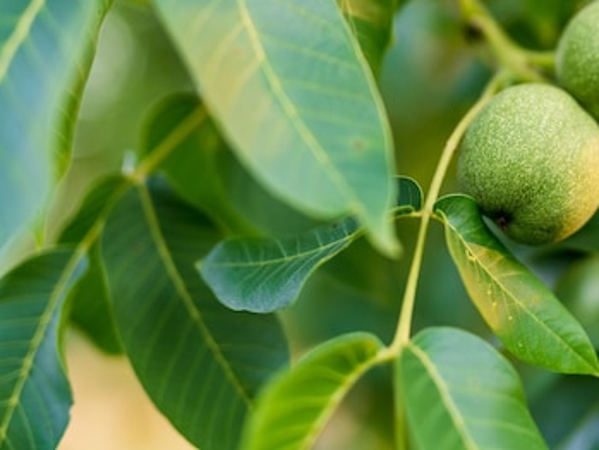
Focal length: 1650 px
Question: What's the minimum gripper opening that fits around the leaf stem at (428, 212) in meters?
Answer: 0.003

Question: Tell me the distance between the green leaf at (265, 36) and the green walnut at (534, 164). Measure in meters.
Answer: 0.104

Question: Quick one: depth of the green leaf at (265, 36) in meters?
Answer: 0.394

